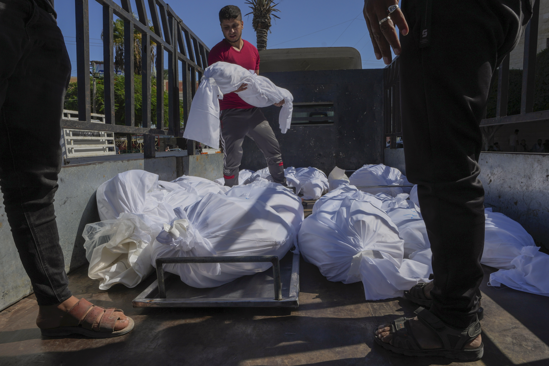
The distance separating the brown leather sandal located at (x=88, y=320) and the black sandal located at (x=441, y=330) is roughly 0.941 m.
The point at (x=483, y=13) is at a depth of 0.872 m.
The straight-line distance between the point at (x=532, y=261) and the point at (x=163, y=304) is 1.214 m.
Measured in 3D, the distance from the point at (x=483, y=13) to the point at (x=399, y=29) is 0.180 m.
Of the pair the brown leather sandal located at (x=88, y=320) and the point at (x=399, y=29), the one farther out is the brown leather sandal located at (x=88, y=320).
